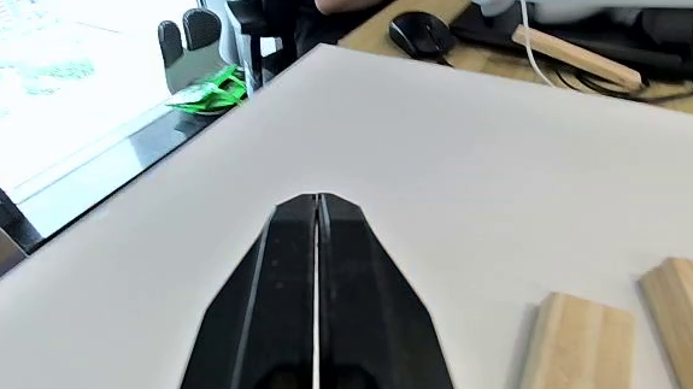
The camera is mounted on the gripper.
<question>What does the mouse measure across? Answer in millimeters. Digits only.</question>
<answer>88</answer>
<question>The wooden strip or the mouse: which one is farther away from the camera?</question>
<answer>mouse</answer>
